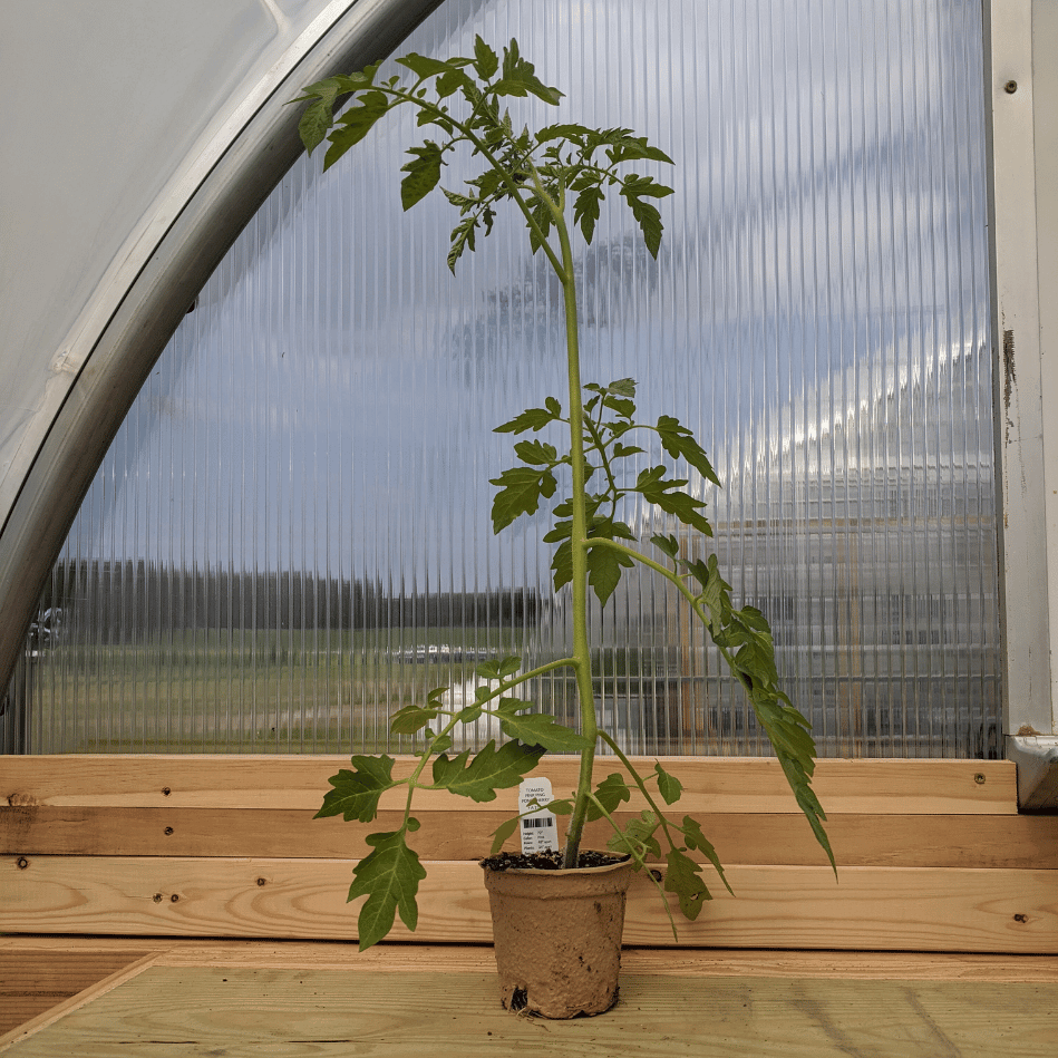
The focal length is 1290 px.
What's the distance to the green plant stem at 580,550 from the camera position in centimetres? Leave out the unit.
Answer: 88.9
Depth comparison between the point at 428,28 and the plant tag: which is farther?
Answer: point at 428,28
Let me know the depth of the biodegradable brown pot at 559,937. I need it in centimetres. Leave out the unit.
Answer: 85.1
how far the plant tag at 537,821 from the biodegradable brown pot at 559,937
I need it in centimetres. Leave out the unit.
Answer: 10.3
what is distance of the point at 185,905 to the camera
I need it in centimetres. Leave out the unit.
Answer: 105.7
